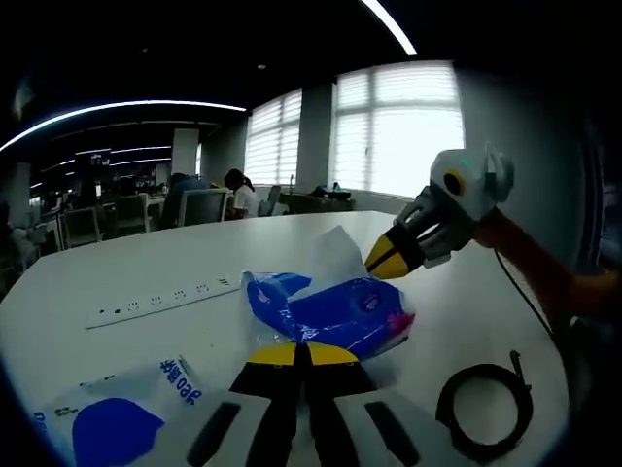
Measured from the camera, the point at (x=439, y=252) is 183 mm away.
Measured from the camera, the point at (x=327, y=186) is 2825 mm away.
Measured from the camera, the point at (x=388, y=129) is 2065 mm away.
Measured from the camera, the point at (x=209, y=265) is 413 mm away.
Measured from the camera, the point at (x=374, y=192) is 2331 mm away.
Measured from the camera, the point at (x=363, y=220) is 1151 mm away.
